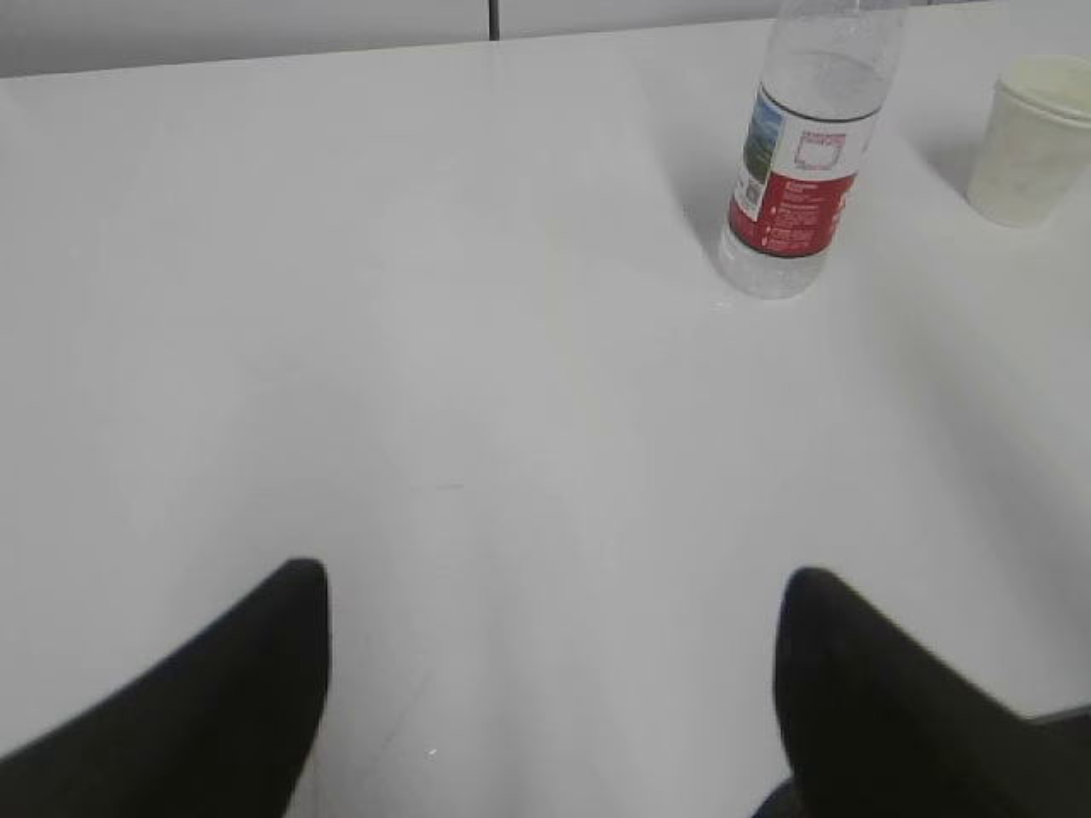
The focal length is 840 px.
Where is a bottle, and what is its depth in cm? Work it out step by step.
Location: (803, 162)
Edge pixels: (748, 126), (863, 157)
Size in the image = sqrt((863 - 748)^2 + (157 - 126)^2) = 119 px
Real size ≈ 6.2 cm
Depth = focal length * real size / size in the image = 840 * 6.2 / 119 = 43.8 cm
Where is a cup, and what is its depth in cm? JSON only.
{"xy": [1032, 140], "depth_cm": 48.9}
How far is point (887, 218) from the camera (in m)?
0.547
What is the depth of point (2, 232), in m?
0.530
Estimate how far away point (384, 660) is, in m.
0.345
